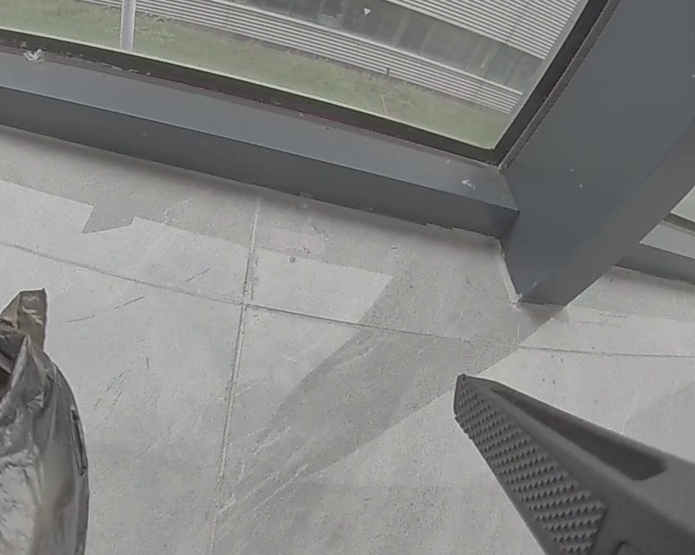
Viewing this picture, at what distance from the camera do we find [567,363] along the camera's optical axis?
39.8 cm

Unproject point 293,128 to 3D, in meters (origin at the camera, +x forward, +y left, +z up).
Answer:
(0.362, 0.046, 0.133)

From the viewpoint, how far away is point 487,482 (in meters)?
0.298

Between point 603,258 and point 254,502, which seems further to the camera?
point 603,258

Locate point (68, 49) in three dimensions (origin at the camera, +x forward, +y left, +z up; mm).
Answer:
(303, 265, 213)

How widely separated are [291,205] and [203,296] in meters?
0.124

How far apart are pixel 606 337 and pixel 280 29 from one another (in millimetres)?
460

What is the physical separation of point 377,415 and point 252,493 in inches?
3.85

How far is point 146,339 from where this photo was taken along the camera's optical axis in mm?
256

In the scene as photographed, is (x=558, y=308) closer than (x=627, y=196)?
No

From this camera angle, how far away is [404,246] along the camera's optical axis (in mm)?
396

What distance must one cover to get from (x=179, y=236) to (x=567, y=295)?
1.182 ft

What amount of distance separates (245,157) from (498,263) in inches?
10.74

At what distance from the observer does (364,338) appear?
1.064ft

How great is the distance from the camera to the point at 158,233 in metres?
0.302

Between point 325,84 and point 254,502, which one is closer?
point 254,502

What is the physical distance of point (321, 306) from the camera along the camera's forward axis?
0.324 meters

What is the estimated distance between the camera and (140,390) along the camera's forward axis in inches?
9.34

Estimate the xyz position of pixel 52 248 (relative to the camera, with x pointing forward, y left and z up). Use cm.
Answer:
(25.6, 21.1, 1.2)

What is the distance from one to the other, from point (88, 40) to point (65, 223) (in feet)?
0.658

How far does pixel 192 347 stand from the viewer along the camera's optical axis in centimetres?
26.6
